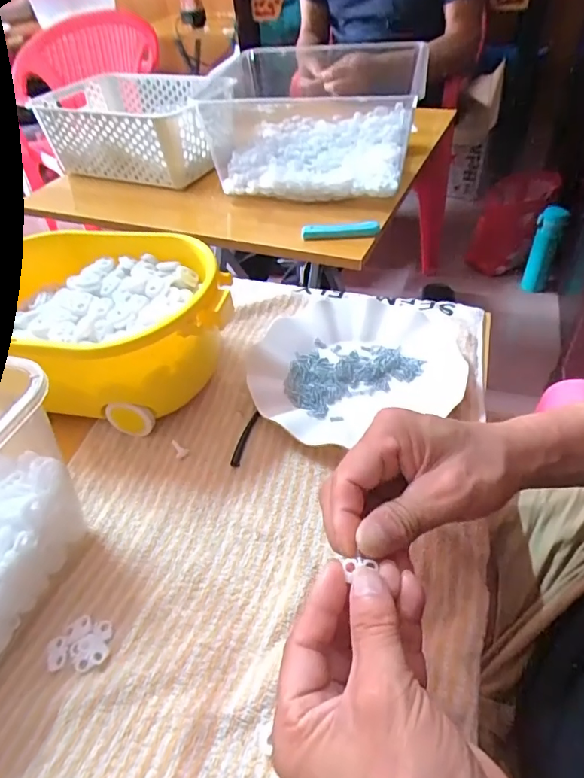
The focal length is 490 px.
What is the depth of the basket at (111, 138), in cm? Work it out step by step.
Opposite edges: (42, 131), (203, 131)
Real size ≈ 27.5 cm
Size in pixels = 203 - 42 = 161 px
Distance = focal length * real size / size in pixels = 490 * 27.5 / 161 = 83.7 cm
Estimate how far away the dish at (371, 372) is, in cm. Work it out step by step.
Opposite edges: (246, 372), (469, 372)
Real size ≈ 20.0 cm
Size in pixels = 469 - 246 = 223 px
Distance = focal length * real size / size in pixels = 490 * 20.0 / 223 = 43.9 cm
